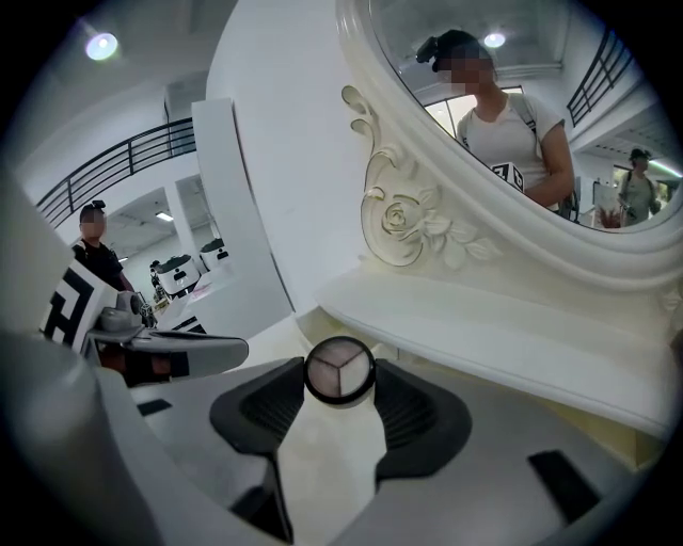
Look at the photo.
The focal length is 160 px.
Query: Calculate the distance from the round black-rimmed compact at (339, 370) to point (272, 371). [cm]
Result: 4.4 cm
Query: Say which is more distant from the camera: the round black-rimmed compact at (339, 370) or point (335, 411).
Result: point (335, 411)
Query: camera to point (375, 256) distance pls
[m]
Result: 0.289 m
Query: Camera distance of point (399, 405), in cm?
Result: 6.4 cm
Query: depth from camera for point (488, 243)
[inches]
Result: 5.8 in
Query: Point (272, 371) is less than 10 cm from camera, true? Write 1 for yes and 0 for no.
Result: 1
